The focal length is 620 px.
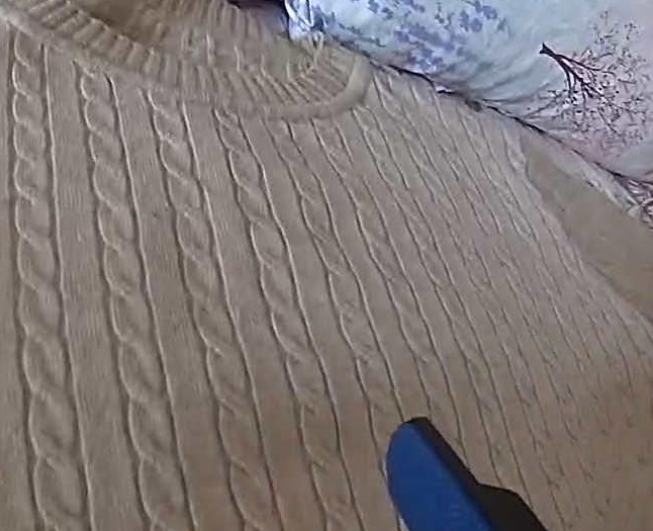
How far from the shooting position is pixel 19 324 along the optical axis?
0.525ft

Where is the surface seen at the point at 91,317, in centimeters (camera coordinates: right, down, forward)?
(-6.9, 1.6, 17.3)

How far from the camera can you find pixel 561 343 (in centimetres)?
29.0

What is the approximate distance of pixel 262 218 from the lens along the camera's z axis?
0.769ft

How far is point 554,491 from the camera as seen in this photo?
230 millimetres

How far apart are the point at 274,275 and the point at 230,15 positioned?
0.573ft

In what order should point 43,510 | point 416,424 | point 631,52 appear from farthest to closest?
point 631,52 > point 43,510 > point 416,424

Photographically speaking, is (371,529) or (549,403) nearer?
(371,529)

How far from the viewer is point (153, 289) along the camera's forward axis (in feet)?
0.627

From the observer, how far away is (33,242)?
7.03 inches

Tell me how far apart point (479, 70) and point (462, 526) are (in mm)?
339

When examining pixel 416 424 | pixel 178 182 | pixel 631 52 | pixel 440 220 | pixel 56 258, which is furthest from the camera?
pixel 631 52

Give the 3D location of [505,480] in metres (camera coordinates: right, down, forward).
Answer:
(0.072, 0.079, 0.220)

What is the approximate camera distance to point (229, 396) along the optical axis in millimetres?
182

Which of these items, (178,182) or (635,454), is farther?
(635,454)

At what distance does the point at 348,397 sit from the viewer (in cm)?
20.5

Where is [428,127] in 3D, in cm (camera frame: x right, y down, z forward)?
(6.1, -7.6, 34.8)

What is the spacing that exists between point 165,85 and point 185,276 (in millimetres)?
101

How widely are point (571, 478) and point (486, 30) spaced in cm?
25.5

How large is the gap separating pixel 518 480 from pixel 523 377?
50mm

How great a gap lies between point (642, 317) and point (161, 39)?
1.041 ft

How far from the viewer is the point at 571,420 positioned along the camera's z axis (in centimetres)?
26.0

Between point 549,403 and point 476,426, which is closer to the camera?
point 476,426
